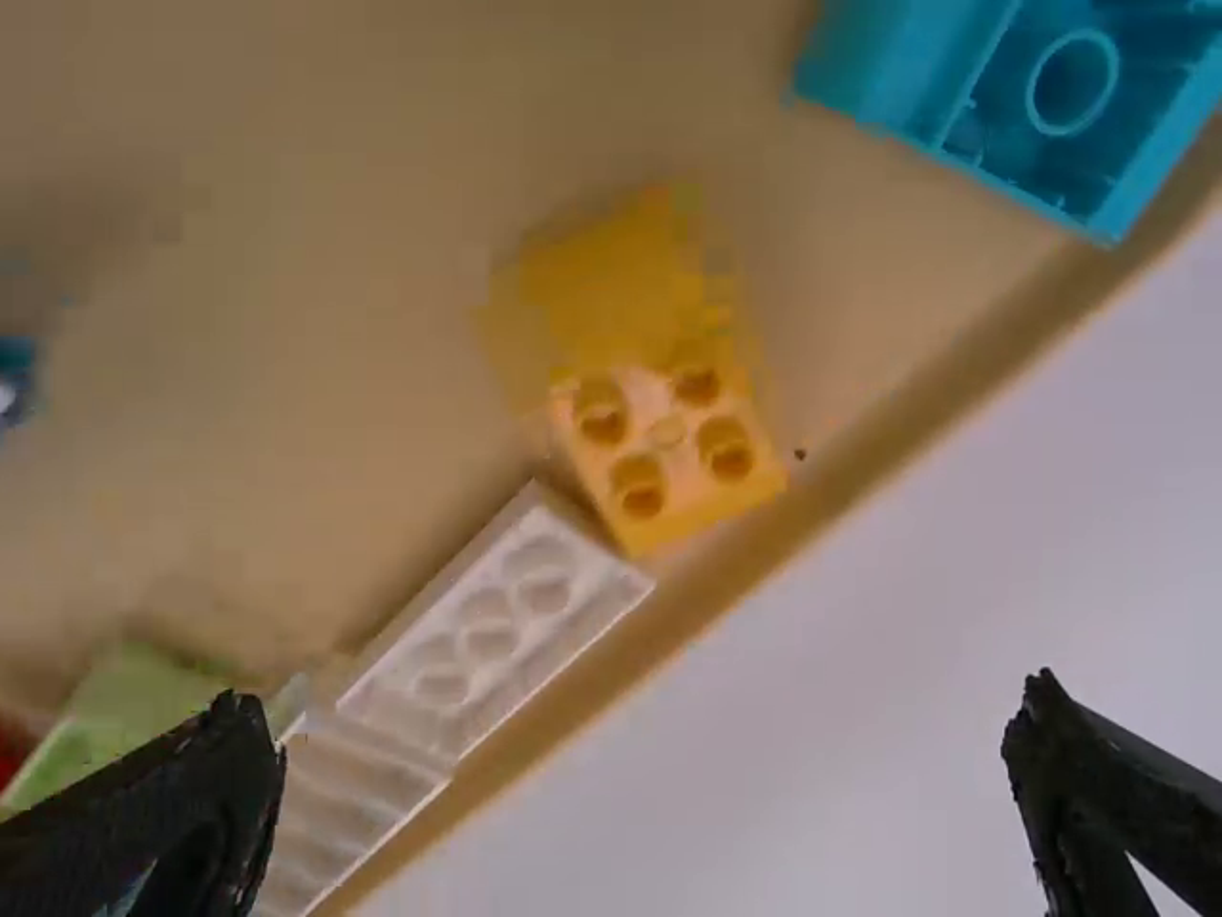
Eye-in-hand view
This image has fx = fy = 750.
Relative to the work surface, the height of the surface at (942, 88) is 19 millimetres.
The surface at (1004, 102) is 20 millimetres above the work surface.
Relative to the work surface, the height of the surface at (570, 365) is 17 millimetres.
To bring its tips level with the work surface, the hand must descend 59 millimetres.
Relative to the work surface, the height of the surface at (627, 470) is 19 millimetres.
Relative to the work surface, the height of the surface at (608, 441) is 20 millimetres.
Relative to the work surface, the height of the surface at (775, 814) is 0 millimetres.
